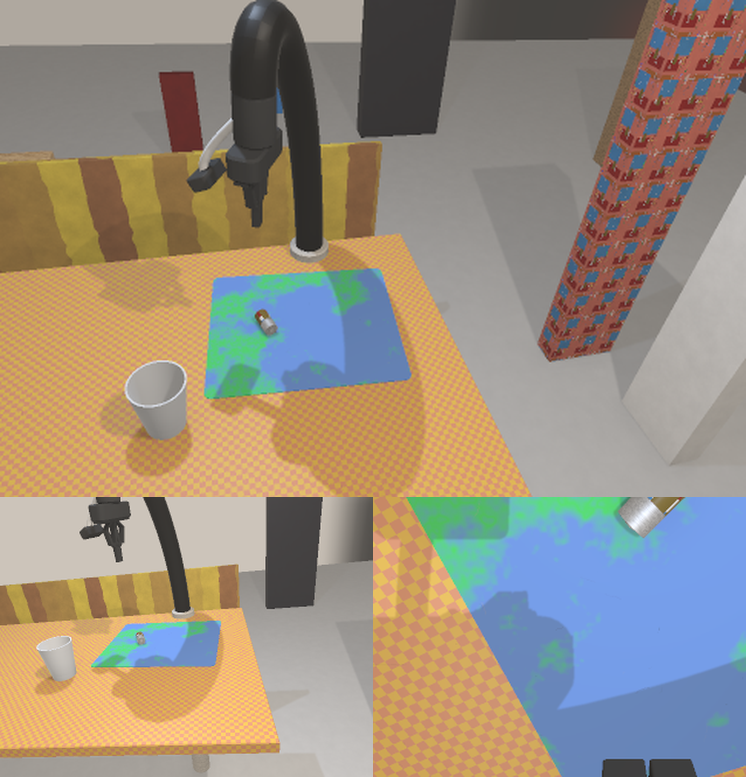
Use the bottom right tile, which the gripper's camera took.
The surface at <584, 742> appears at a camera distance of 42.7 cm.
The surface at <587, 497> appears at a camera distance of 33.7 cm.
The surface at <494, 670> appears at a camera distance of 40.2 cm.
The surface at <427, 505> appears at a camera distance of 34.5 cm.
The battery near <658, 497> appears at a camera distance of 30.9 cm.
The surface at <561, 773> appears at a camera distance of 44.3 cm.
